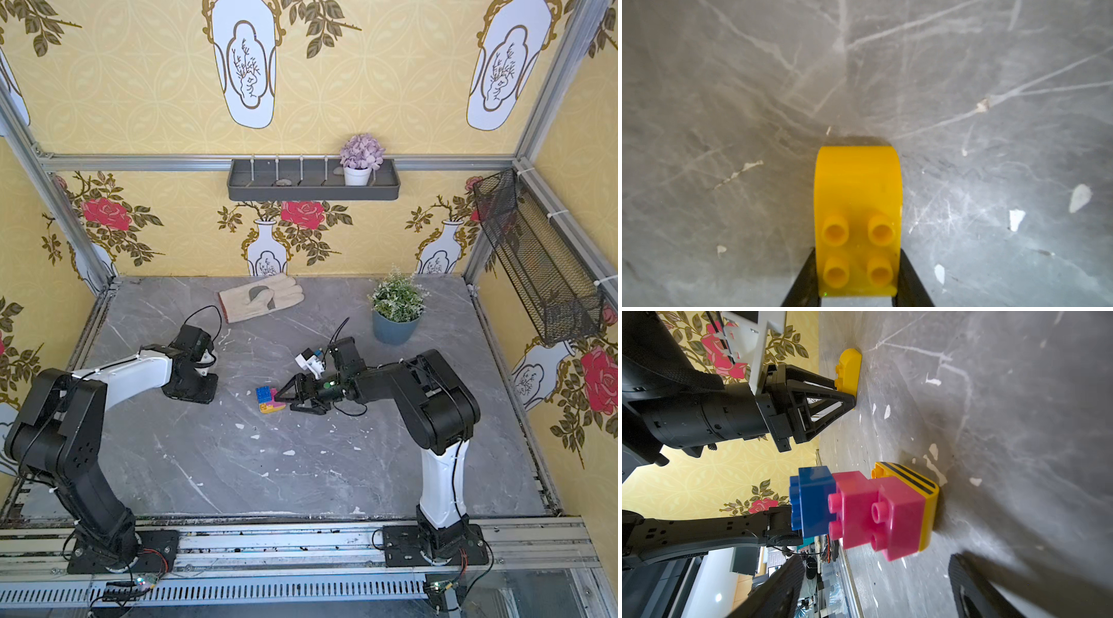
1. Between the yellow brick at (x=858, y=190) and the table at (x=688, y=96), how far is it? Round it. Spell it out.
eight centimetres
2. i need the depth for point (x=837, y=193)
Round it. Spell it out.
seven centimetres
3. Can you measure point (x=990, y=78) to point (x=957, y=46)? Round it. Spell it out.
two centimetres
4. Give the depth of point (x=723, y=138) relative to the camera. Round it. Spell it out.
eight centimetres
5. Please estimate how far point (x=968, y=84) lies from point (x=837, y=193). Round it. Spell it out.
seven centimetres
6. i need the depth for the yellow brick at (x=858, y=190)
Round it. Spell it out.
seven centimetres
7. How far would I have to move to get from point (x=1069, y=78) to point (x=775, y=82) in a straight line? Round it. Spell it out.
twelve centimetres
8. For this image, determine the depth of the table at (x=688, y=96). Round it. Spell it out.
eight centimetres
